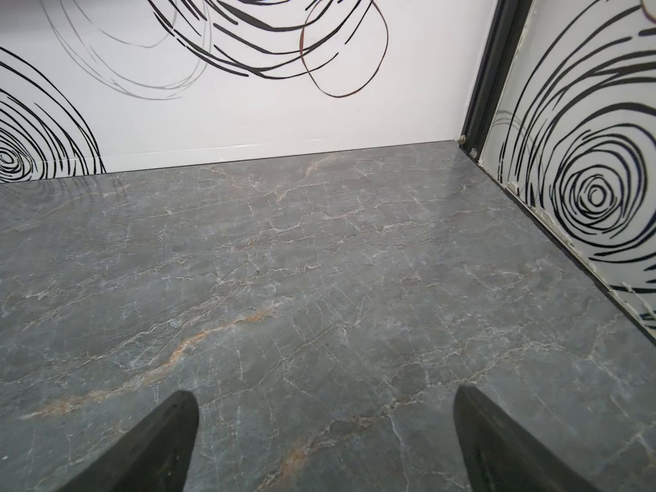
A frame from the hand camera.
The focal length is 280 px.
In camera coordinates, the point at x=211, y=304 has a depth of 240mm.
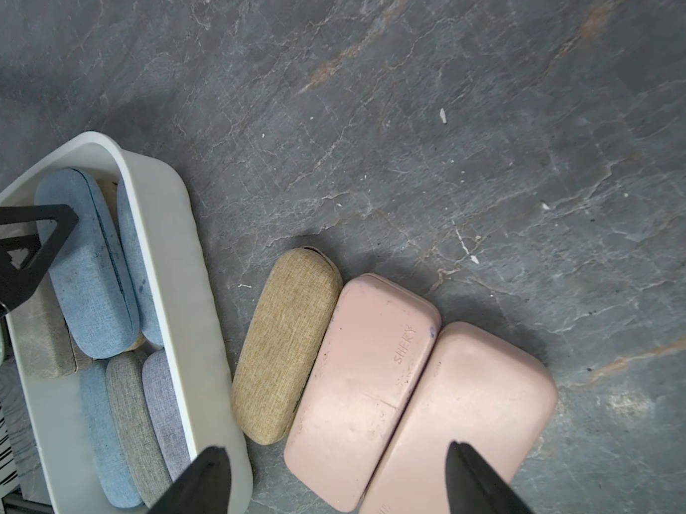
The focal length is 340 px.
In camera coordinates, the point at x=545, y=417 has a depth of 186mm.
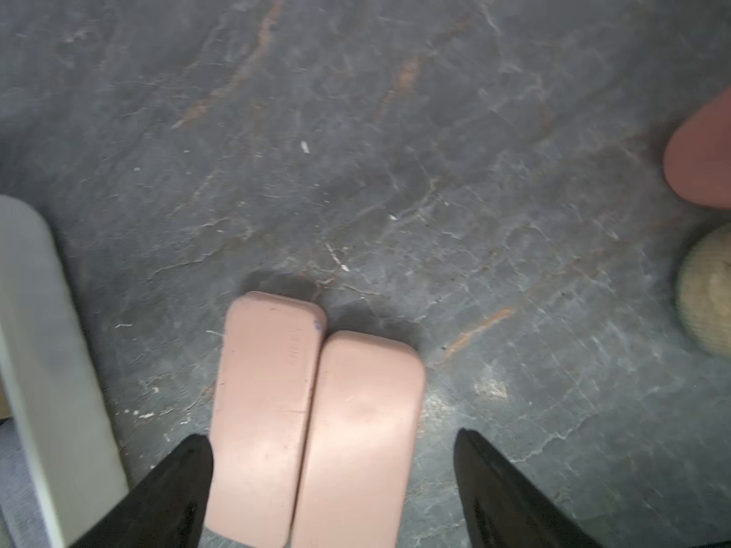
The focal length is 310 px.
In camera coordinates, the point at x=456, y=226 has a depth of 222mm.
